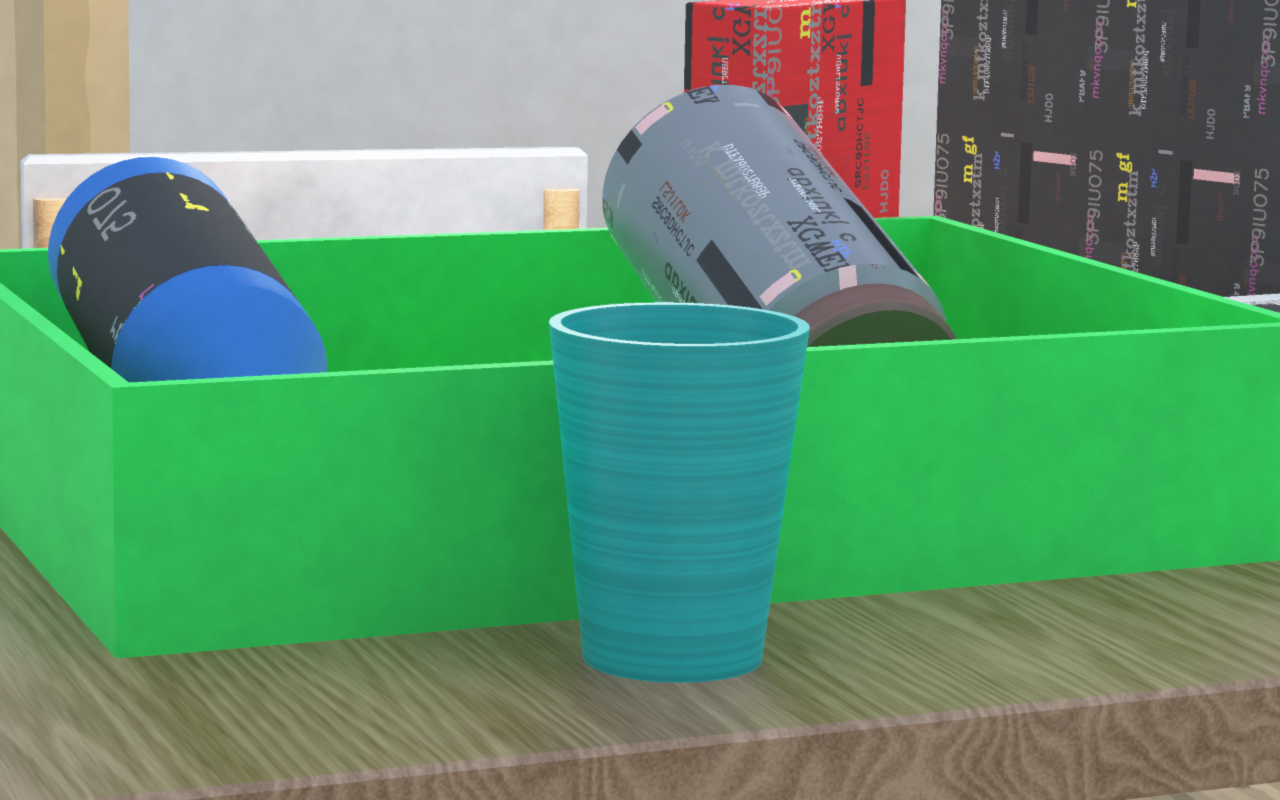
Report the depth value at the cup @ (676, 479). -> 84.2 cm
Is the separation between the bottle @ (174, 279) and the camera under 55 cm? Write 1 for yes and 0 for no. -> 0
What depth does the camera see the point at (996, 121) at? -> 146.8 cm
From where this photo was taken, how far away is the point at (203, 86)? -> 475.1 cm
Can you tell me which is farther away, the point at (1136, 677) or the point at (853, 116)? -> The point at (853, 116)
